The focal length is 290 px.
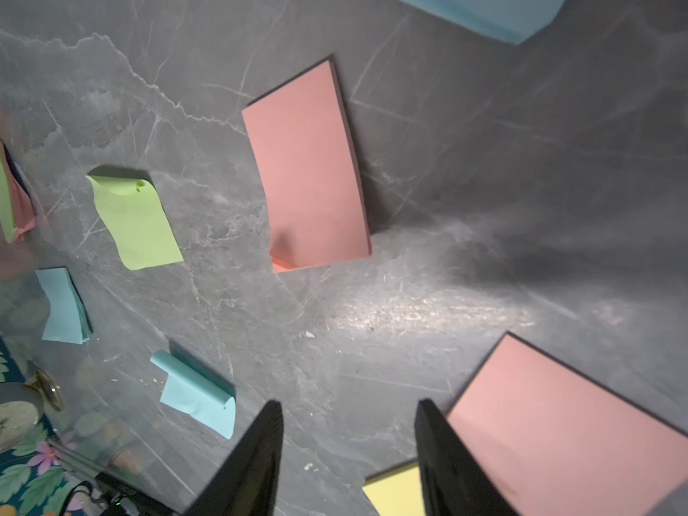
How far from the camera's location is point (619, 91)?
8.6 centimetres

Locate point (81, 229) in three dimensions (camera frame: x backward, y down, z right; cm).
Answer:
(-25.3, -2.4, -23.4)

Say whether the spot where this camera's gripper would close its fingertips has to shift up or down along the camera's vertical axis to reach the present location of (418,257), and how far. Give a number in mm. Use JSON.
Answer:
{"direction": "up", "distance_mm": 49}

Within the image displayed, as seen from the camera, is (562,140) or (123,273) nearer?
(562,140)

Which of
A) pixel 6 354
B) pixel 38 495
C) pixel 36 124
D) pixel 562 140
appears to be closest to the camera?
pixel 562 140

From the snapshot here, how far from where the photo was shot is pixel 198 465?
309 millimetres

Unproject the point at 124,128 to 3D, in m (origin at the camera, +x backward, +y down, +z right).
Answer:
(-0.186, -0.079, -0.144)

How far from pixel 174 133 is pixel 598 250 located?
0.211m

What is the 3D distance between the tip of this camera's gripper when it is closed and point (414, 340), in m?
0.061

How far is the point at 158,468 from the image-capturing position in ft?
1.186

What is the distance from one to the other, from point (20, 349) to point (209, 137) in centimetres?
57.3

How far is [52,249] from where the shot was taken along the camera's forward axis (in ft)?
0.960

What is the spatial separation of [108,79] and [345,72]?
0.164 metres

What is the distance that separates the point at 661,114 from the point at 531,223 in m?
0.043

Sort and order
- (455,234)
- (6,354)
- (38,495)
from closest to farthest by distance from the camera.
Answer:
1. (455,234)
2. (6,354)
3. (38,495)

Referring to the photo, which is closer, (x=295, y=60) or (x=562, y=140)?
(x=562, y=140)

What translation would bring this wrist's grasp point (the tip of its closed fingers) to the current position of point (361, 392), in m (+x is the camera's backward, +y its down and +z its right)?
(-0.076, 0.025, 0.011)

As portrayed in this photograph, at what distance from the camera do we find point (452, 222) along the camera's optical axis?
11.9cm

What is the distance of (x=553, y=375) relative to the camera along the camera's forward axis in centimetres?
12.1

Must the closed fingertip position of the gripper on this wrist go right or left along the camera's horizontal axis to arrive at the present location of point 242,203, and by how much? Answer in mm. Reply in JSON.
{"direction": "left", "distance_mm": 57}

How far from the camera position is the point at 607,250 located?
10.1cm

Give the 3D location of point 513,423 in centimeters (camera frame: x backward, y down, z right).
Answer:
(-13.5, 7.1, 7.7)

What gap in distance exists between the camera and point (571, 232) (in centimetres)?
10.3

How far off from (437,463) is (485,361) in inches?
2.81

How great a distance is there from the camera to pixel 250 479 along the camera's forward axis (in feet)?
0.220

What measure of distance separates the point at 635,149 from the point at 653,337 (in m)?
0.062
